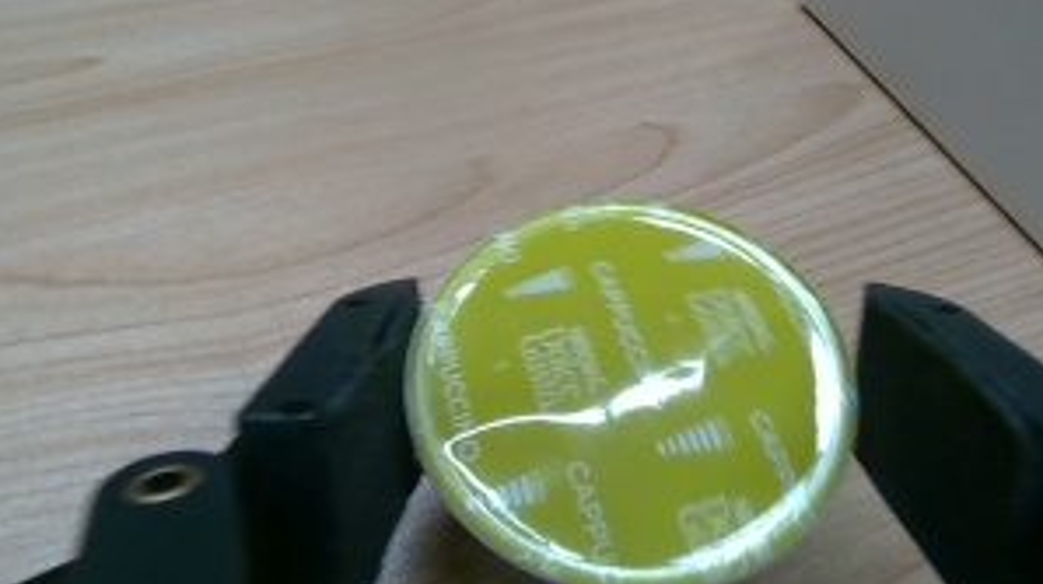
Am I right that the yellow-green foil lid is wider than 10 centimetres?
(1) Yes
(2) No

2

